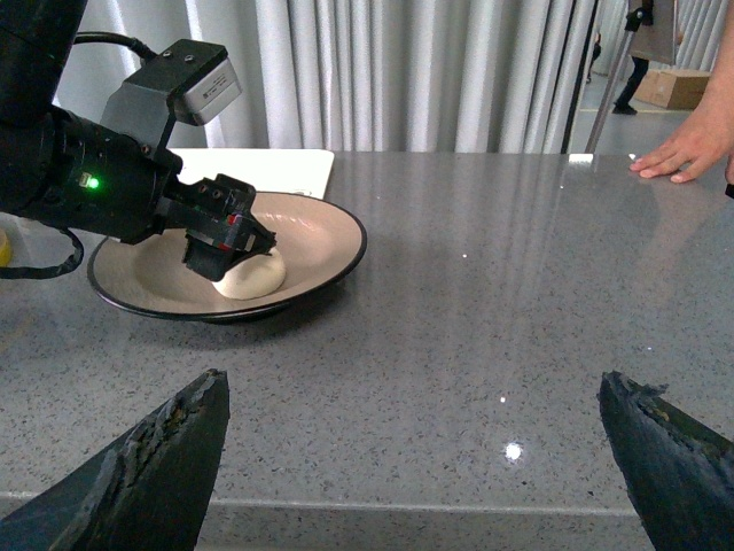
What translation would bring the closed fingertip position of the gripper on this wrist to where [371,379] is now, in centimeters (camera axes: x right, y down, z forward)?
(-0.5, 4.4, 20.9)

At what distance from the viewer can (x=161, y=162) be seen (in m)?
0.264

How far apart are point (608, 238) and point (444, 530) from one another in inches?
15.70

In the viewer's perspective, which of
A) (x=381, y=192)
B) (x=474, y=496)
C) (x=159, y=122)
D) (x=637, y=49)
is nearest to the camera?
(x=474, y=496)

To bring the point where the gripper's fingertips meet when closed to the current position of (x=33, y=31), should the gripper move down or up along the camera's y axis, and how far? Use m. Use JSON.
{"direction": "up", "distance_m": 0.129}

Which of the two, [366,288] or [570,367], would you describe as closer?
[570,367]

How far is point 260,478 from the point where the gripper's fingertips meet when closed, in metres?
0.178

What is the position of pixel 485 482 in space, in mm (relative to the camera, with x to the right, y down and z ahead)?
(63, 107, 241)

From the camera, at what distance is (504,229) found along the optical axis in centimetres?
52.5

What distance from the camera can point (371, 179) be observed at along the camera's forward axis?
67.5 centimetres

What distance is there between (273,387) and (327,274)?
0.303 ft

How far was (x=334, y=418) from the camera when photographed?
280 mm

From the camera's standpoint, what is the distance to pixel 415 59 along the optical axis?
2.432ft

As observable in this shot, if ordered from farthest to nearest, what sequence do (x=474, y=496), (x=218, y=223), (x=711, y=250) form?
(x=711, y=250)
(x=218, y=223)
(x=474, y=496)

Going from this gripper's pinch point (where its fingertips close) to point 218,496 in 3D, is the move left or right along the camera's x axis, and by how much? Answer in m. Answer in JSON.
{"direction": "left", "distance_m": 0.085}

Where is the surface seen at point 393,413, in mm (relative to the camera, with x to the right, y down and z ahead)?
(16, 82, 282)

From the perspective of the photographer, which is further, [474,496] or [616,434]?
[474,496]

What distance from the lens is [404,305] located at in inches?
15.26

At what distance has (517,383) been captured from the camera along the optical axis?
30.6 centimetres

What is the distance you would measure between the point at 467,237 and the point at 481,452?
0.292 meters

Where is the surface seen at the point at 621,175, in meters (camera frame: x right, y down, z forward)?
(0.387, -0.162, 0.692)

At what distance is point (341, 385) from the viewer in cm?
30.4

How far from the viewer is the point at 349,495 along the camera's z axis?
23.5cm

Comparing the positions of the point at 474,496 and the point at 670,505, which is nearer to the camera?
the point at 670,505

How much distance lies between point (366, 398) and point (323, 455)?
0.050 meters

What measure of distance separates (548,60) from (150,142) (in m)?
0.681

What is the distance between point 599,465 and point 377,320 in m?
0.183
